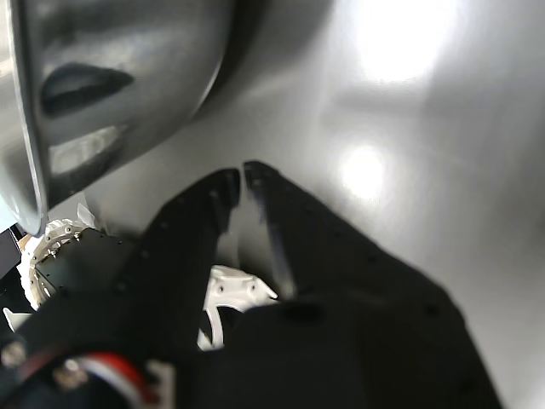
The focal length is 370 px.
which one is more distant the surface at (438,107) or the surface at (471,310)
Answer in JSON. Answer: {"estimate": "surface at (471,310)"}
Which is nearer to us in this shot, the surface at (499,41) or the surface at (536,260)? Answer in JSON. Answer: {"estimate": "surface at (499,41)"}
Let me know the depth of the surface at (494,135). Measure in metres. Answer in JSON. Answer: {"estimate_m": 0.103}
